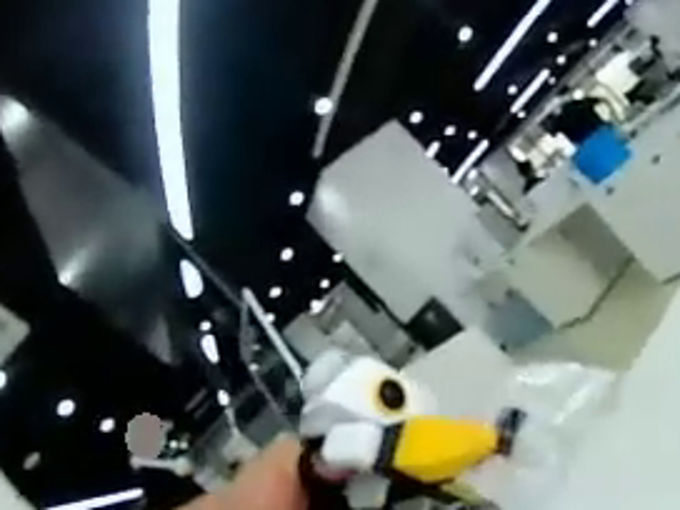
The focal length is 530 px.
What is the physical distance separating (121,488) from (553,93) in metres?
5.796

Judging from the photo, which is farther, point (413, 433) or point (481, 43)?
point (481, 43)

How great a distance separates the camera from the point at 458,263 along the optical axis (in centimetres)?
431.1

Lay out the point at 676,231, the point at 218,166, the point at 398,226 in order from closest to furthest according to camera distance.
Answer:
the point at 676,231, the point at 218,166, the point at 398,226

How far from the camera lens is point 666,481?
0.356m

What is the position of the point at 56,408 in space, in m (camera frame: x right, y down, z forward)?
(-2.577, 1.164, 3.969)

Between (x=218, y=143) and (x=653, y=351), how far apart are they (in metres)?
3.591

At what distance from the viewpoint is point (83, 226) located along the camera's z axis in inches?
29.23

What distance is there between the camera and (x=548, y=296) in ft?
11.633

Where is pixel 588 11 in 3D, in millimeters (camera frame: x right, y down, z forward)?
(2322, -2618, 4551)

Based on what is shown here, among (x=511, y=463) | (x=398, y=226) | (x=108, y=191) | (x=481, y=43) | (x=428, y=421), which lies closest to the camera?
(x=511, y=463)

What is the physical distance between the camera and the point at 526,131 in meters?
4.687

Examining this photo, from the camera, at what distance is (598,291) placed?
134.59 inches

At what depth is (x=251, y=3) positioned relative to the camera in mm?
2800

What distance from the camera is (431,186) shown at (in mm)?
4538

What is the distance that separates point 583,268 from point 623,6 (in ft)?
10.076

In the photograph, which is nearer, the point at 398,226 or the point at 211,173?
the point at 211,173

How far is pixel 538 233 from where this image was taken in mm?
3333

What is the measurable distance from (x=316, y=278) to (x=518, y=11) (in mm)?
3421

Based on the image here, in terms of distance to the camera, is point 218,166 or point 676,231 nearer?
point 676,231

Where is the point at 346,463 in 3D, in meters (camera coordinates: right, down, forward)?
(0.000, 0.102, 0.246)

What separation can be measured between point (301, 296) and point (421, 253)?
5.610 ft

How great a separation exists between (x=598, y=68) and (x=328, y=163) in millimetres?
2798
